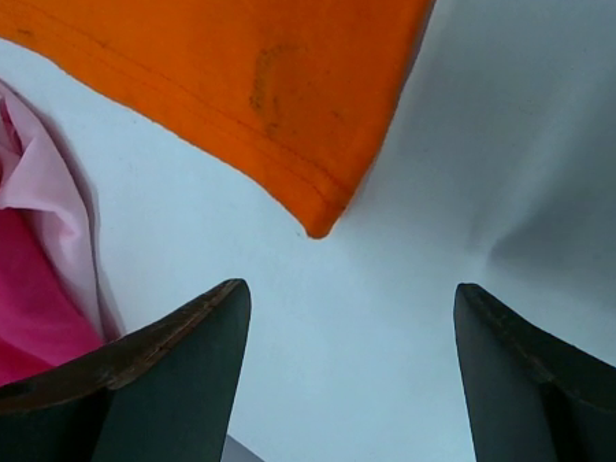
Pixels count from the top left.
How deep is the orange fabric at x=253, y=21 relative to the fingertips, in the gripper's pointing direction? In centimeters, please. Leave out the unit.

5.5

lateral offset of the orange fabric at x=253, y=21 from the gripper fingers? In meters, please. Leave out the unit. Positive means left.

+0.027

